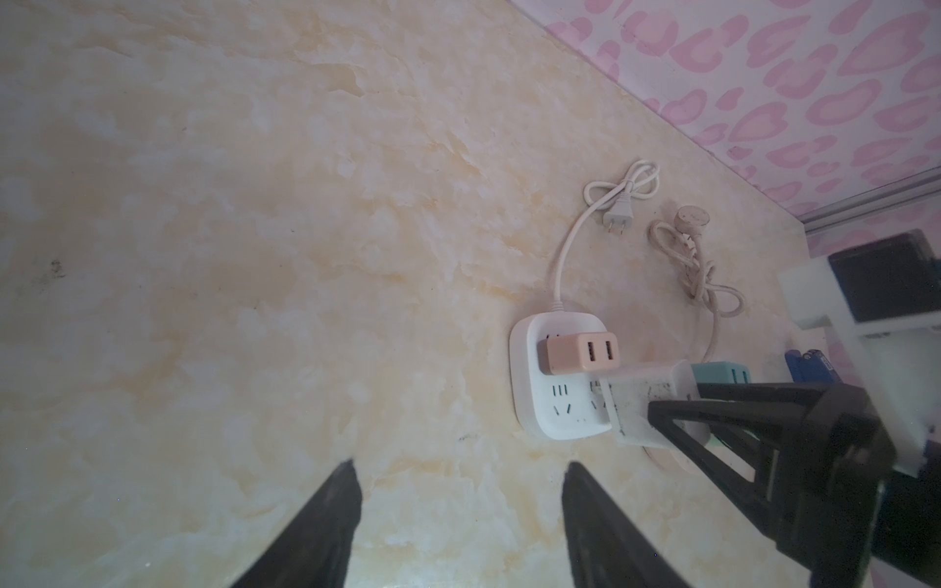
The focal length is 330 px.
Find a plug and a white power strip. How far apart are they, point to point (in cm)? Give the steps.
Plug: pixel (619, 215), depth ≈ 37.2 cm
White power strip: pixel (560, 411), depth ≈ 26.5 cm
Offset in the image plane ≈ 19.9 cm
Depth offset = 37.2 − 26.5 = 10.7 cm
Total distance = √(offset in the image plane² + depth offset²) = √(19.9² + 10.7²) = 22.6 cm
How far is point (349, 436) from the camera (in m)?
0.224
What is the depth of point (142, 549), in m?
0.171
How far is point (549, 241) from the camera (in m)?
0.345
